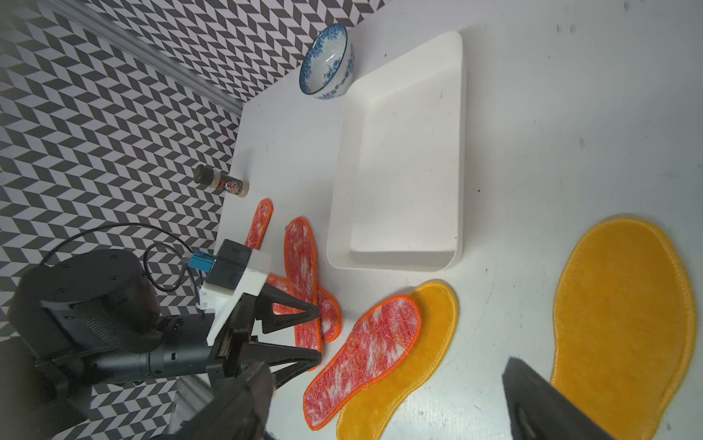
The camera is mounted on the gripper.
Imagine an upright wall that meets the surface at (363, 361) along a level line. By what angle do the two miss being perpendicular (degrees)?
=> 6°
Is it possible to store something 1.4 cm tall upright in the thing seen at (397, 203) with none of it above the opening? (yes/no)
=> yes
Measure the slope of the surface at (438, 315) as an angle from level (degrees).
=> 1°
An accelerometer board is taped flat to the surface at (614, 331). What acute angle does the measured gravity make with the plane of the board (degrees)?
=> 89°
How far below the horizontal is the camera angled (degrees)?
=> 47°
